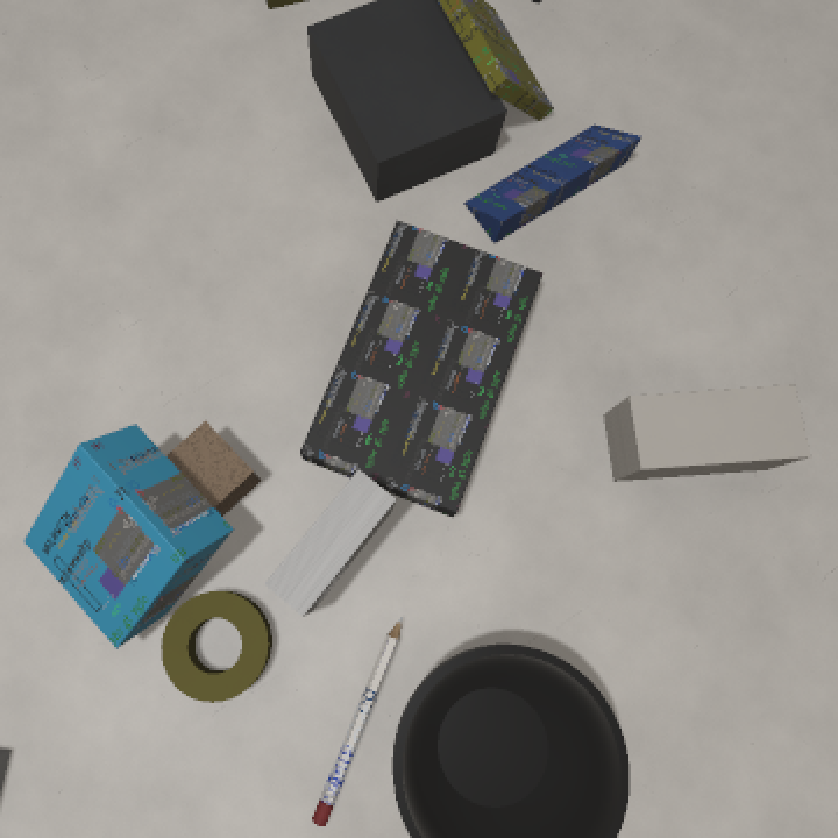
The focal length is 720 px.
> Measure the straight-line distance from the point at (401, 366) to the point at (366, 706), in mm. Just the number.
209
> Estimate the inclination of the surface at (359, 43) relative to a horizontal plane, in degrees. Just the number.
0
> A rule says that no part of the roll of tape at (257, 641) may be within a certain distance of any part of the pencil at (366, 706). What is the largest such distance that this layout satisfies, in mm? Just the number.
61
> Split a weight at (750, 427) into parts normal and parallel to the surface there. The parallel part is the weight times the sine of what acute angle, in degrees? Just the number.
0
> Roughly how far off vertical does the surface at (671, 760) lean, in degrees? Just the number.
90
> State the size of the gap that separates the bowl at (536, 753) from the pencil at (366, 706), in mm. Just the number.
28
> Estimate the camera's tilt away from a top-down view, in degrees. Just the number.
14
